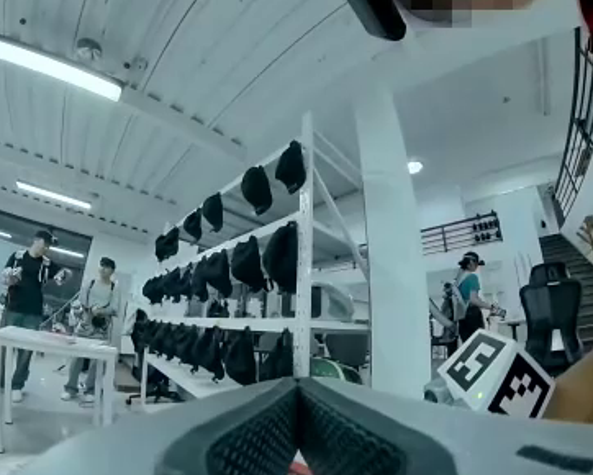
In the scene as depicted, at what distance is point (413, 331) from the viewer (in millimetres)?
1054

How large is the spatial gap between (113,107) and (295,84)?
1.868 meters

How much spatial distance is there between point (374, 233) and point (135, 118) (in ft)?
8.772

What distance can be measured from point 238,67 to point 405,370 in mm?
2417

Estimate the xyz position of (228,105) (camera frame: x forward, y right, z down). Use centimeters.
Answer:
(222.9, -64.9, -129.0)

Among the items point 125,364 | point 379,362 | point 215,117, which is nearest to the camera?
point 379,362

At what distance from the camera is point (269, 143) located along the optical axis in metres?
2.735

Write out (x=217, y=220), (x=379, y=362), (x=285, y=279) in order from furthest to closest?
(x=217, y=220) > (x=379, y=362) > (x=285, y=279)

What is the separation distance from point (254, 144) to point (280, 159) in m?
1.819

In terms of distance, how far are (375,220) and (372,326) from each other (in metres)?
0.562

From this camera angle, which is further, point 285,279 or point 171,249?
point 171,249

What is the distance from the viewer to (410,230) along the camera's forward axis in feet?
4.070

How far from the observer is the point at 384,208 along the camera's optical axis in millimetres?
1315

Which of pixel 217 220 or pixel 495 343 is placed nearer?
pixel 495 343

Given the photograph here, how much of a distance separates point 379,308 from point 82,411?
2.857 m

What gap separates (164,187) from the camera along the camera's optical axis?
356.4cm

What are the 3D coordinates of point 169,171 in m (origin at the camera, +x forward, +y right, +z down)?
(3.195, -1.760, -0.950)

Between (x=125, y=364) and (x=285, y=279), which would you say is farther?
(x=125, y=364)

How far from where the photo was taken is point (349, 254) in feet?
4.913

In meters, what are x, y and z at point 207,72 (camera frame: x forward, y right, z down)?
(1.870, -0.752, -1.429)

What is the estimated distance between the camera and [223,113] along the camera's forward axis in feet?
7.620

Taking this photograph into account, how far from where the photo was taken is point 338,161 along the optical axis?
1.445 metres

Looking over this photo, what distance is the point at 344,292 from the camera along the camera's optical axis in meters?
1.175
